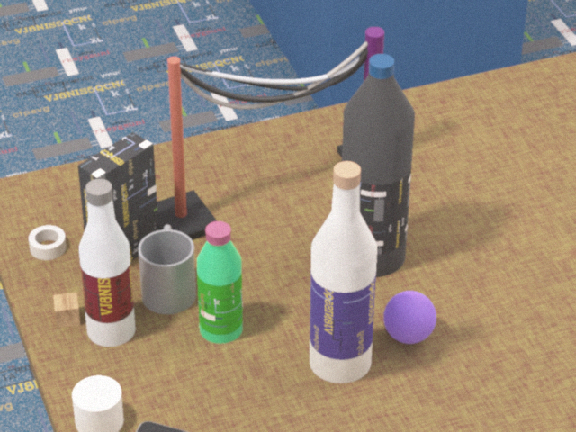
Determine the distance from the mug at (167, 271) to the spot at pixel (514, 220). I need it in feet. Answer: 1.6
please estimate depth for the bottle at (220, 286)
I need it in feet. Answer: 6.6
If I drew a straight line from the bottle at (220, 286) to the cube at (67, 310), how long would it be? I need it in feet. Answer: 0.7
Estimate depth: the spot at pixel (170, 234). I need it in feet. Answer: 6.9
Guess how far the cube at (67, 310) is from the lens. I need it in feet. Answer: 6.8
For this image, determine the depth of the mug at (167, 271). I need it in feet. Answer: 6.8
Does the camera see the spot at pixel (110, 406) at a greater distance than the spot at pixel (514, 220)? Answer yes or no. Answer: no
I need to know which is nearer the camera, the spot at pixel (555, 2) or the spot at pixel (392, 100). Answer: spot at pixel (392, 100)
